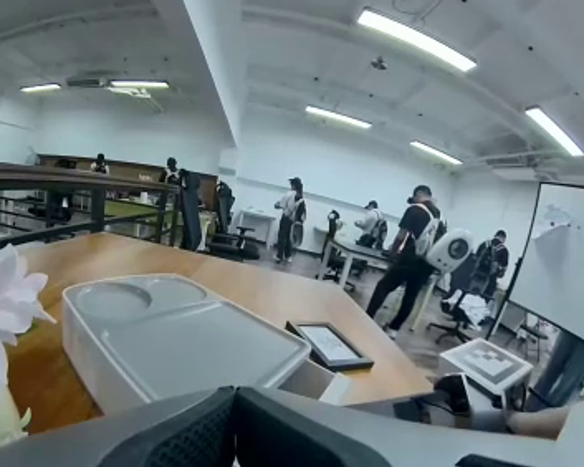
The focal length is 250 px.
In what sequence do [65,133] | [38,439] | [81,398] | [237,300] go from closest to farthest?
[38,439] → [81,398] → [237,300] → [65,133]

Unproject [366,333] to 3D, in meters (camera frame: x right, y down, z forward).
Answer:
(0.193, 0.243, 0.599)

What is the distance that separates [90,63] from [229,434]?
5703 millimetres

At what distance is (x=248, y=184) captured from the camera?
5.505 meters

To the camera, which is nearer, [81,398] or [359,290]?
[81,398]

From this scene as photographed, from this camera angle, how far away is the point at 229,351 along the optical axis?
8.81 inches

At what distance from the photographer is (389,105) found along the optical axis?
4.695 metres

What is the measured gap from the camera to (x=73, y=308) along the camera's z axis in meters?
0.191

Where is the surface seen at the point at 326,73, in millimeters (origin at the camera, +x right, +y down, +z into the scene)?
(684, -2731, 4092)

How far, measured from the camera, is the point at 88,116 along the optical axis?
162.66 inches

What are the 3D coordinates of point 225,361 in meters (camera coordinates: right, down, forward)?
(-0.058, 0.119, 0.206)

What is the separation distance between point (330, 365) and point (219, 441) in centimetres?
34.4

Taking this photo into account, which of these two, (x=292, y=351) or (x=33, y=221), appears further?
(x=33, y=221)

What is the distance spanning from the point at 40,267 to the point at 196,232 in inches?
62.64

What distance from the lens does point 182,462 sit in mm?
54

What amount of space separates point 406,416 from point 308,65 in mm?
4768

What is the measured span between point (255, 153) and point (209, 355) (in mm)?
5625

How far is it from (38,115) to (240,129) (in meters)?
4.780

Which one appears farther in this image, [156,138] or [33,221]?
[156,138]

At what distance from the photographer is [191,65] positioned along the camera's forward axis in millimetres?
2091

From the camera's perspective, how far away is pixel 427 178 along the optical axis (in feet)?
19.718

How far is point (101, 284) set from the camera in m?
0.260

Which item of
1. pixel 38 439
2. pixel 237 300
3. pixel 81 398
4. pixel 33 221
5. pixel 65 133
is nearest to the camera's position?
pixel 38 439
